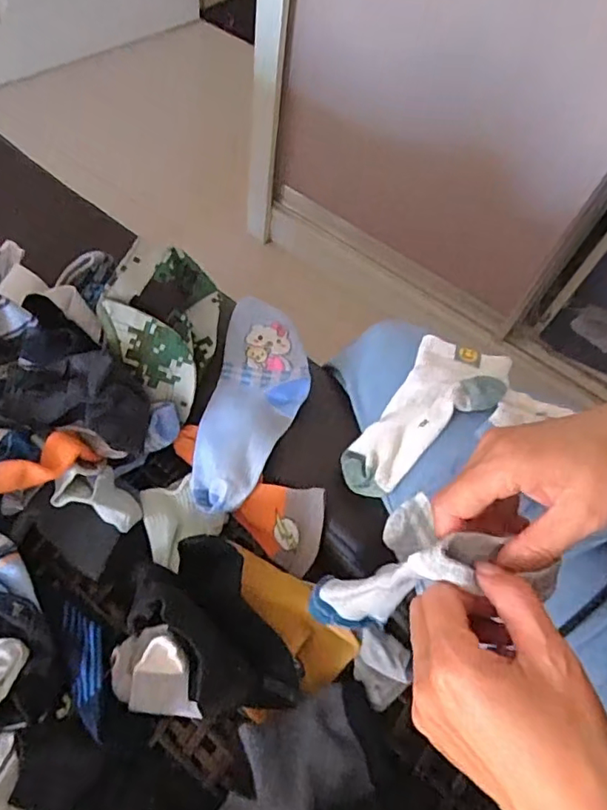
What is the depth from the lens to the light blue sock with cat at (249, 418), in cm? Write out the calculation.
Edge pixels: (281, 311), (220, 513)
True size across the line of sight ≈ 19.8 cm
Size in pixels = √((281 − 220)² + (513 − 311)²) = 211 px
Focal length ≈ 560 px
Depth = focal length × true size / size in pixels = 560 × 19.8 / 211 = 52.5 cm
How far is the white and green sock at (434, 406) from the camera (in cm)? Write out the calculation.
Edge pixels: (473, 349), (374, 498)
True size across the line of sight ≈ 14.8 cm
Size in pixels = √((473 − 374)² + (498 − 349)²) = 179 px
Depth = focal length × true size / size in pixels = 560 × 14.8 / 179 = 46.3 cm
